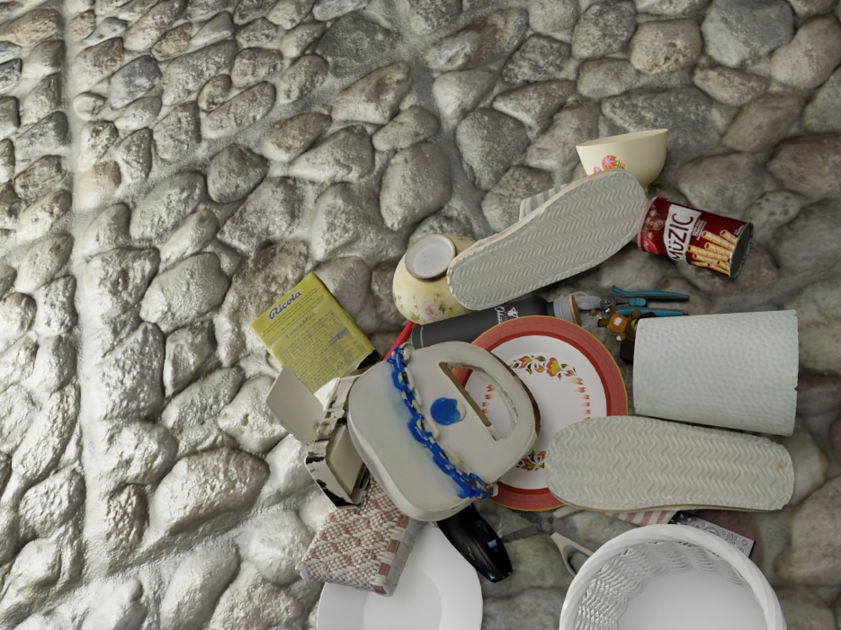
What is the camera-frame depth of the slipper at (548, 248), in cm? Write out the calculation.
Edges: (459, 303), (642, 186)
True size parallel to the image plane ≈ 27.4 cm
Size in pixels = √((642 − 459)² + (303 − 186)²) = 217 px
Focal length ≈ 830 px
Distance = focal length × true size ÷ size in pixels = 830 × 27.4 ÷ 217 = 104.8 cm
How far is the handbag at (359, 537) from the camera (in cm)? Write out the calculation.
Edges: (372, 480), (314, 581)
True size parallel to the image plane ≈ 13.8 cm
Size in pixels = √((372 − 314)² + (581 − 480)²) = 116 px
Distance = focal length × true size ÷ size in pixels = 830 × 13.8 ÷ 116 = 98.7 cm
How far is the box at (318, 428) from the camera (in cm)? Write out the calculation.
Edges: (339, 377), (339, 506)
True size parallel to the image plane ≈ 15.2 cm
Size in pixels = 506 − 377 = 129 px
Distance = focal length × true size ÷ size in pixels = 830 × 15.2 ÷ 129 = 97.8 cm
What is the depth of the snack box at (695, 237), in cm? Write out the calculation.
Edges: (643, 220), (748, 253)
True size parallel to the image plane ≈ 13.4 cm
Size in pixels = √((748 − 643)² + (253 − 220)²) = 110 px
Distance = focal length × true size ÷ size in pixels = 830 × 13.4 ÷ 110 = 101.1 cm
